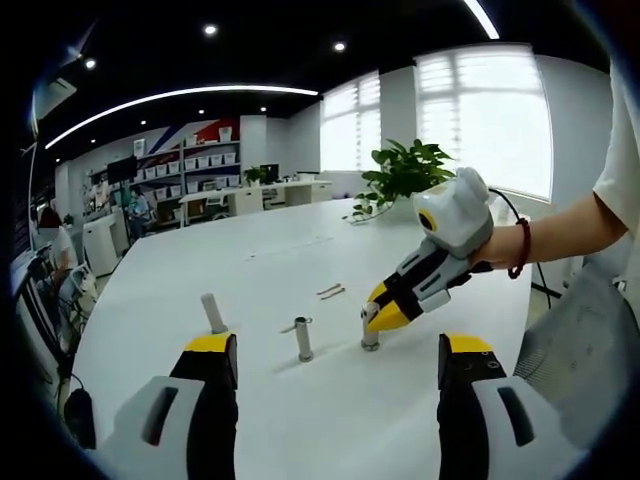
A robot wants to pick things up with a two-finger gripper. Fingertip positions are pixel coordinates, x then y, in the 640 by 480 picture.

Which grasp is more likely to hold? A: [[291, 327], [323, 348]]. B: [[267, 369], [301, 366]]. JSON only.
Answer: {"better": "A", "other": "misses"}

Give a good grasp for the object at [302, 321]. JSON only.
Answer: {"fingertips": [[288, 341], [319, 337]]}

